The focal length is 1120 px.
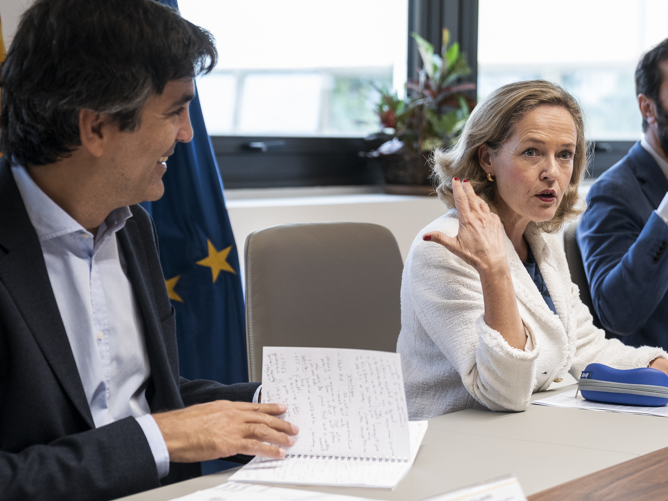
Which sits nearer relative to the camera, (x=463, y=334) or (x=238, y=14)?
(x=463, y=334)

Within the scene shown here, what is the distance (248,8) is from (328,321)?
1833 mm

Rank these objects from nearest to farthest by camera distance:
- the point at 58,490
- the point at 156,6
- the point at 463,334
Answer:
the point at 58,490 < the point at 156,6 < the point at 463,334

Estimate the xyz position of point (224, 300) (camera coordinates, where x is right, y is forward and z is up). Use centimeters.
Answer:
(-29, 296, -13)

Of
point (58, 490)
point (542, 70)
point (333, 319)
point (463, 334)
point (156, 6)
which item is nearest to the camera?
point (58, 490)

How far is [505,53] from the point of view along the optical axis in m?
4.82

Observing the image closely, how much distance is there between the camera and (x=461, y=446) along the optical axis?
1.57 metres

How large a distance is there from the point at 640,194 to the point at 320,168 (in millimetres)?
1539

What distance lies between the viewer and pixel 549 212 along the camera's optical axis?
7.07ft

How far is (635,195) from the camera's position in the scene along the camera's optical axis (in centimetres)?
279

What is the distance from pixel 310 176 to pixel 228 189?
400mm

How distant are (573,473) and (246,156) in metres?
2.61

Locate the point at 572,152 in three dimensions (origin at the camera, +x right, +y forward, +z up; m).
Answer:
(0.48, 2.26, 0.20)

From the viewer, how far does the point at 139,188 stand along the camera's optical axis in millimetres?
1584

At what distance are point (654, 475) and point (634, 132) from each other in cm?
432

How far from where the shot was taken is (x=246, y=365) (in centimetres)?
306

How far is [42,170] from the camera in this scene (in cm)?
156

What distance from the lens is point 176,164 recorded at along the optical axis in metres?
2.93

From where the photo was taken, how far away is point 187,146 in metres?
2.94

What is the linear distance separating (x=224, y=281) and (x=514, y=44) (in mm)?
2388

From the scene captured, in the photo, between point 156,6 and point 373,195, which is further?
point 373,195

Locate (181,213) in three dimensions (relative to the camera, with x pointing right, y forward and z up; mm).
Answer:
(-393, 2936, 95)

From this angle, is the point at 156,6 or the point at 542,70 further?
the point at 542,70
